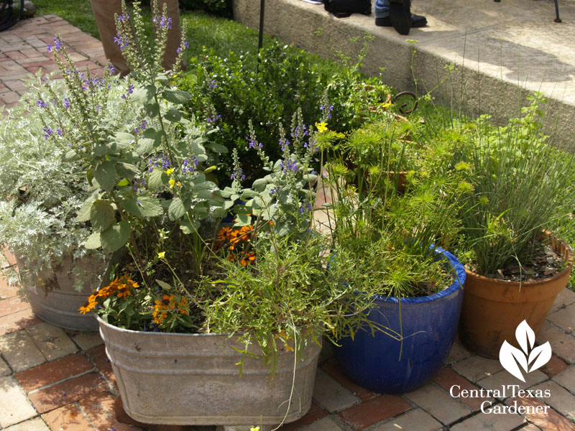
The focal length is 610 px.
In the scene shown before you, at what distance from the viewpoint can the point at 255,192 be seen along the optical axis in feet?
8.36

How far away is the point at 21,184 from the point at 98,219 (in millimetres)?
664

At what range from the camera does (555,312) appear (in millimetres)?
3275

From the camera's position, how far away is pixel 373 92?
4.19 metres

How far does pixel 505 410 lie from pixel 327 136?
1.42 metres

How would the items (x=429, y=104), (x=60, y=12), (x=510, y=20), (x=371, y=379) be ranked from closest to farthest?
(x=371, y=379) < (x=429, y=104) < (x=510, y=20) < (x=60, y=12)

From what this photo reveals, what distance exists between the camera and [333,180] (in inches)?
106

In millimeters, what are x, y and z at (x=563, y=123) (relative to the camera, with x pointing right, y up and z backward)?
(2016, 670, -4473)

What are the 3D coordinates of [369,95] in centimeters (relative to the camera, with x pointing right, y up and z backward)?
(57, 82, -420)

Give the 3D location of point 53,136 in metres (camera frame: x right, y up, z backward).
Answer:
(-0.99, 0.33, -2.59)

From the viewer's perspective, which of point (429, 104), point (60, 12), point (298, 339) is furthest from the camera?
point (60, 12)

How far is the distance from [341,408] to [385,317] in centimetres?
50

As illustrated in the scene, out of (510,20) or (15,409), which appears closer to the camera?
(15,409)

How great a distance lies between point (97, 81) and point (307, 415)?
1845 mm

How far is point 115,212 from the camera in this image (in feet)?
8.75

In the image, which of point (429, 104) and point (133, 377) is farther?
point (429, 104)

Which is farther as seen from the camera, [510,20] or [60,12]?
[60,12]

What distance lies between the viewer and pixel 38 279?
2.89 metres

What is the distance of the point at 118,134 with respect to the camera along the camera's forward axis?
2.42m

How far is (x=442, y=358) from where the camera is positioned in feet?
8.83

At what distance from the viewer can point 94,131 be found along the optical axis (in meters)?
2.30

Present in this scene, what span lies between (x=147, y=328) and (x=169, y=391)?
0.27 m

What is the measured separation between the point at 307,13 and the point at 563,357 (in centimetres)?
492
